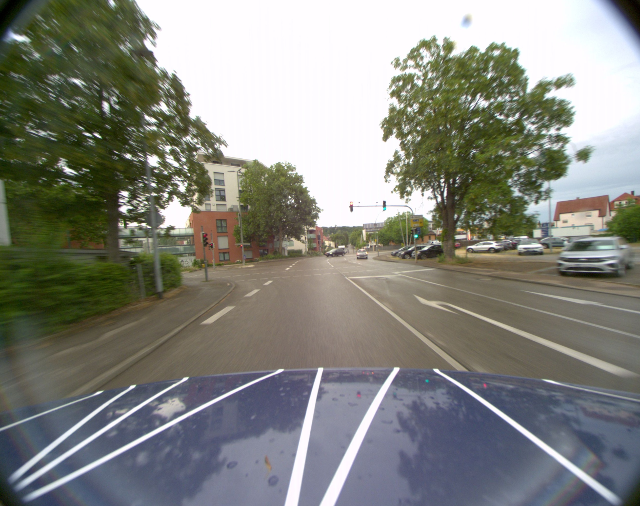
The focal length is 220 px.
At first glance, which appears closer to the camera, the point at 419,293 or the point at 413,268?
the point at 419,293

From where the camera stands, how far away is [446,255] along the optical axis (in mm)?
18594

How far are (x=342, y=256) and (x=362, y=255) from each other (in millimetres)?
8560

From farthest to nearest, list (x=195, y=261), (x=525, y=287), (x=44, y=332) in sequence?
1. (x=195, y=261)
2. (x=525, y=287)
3. (x=44, y=332)

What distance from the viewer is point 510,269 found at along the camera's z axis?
44.0 ft

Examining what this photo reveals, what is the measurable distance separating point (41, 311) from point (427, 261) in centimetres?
2287

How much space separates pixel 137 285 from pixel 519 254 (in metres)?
32.3

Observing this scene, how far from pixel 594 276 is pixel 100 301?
18.1 meters

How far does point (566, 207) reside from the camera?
6199 cm

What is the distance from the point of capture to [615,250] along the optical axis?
935cm

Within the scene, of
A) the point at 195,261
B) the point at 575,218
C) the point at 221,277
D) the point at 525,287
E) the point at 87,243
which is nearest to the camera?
the point at 525,287

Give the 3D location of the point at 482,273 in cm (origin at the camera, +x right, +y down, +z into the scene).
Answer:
(889, 98, 1240)

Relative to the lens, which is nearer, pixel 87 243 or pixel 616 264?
pixel 616 264

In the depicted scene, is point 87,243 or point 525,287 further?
point 87,243

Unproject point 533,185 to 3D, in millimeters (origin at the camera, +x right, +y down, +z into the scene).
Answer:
(13353, -4382, 14152)

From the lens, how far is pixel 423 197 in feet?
72.6

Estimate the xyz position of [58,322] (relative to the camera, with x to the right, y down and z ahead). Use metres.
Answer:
(-5.42, 1.37, 4.63)

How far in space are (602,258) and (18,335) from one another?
1737 cm

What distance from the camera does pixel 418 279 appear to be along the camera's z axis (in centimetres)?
1167

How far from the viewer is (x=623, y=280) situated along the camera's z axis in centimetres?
890

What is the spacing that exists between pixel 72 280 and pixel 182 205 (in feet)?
22.0

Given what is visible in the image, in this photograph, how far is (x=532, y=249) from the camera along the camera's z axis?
21.6 metres

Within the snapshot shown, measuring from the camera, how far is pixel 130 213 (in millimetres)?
9344
